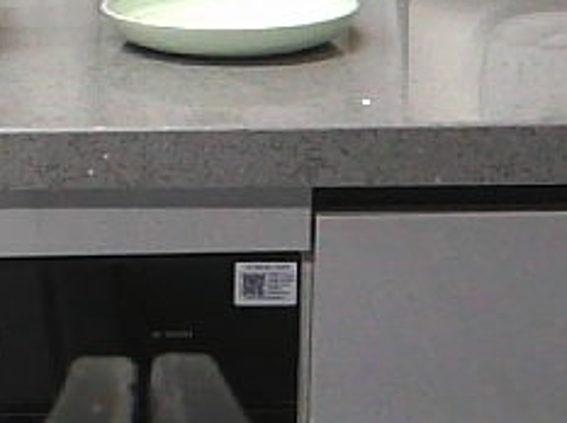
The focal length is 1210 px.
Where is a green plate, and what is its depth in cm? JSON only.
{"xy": [191, 6], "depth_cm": 100.9}
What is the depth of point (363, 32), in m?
0.960
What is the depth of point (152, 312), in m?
0.775
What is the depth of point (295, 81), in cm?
82.3
